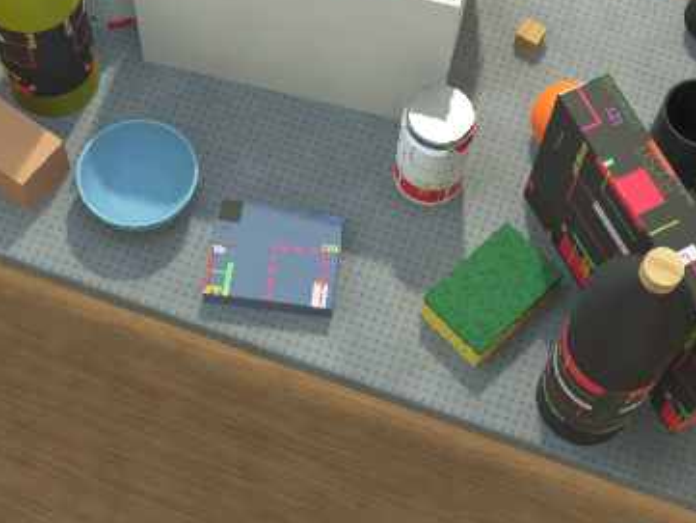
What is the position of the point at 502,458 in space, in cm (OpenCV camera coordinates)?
(22.8, 28.9, 212.1)

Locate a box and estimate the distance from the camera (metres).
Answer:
(641,209), 1.168 metres

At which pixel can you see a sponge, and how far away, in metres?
[490,294], 1.308 metres

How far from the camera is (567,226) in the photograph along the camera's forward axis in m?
1.32

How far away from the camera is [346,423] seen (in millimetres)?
2132

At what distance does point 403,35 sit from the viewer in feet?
4.18

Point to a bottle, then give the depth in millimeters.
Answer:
(615, 346), 1079 millimeters

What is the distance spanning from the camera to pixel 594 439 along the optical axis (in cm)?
127.4

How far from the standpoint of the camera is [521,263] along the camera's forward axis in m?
1.32

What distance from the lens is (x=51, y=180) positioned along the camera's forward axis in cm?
135.6

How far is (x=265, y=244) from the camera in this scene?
52.46 inches

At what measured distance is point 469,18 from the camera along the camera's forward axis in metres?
1.47
